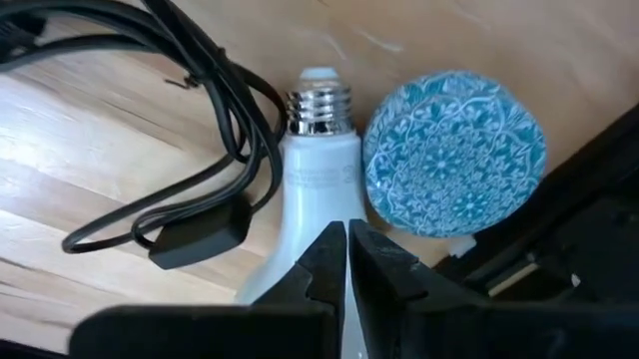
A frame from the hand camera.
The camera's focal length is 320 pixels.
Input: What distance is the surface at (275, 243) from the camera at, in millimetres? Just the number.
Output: 188
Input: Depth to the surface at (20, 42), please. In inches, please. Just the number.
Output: 4.9
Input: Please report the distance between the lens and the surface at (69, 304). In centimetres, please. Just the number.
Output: 24.6
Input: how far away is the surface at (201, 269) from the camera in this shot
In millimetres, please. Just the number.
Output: 208
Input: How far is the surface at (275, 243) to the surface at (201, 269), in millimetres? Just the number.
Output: 58
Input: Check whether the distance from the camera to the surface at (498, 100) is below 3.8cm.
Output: No.
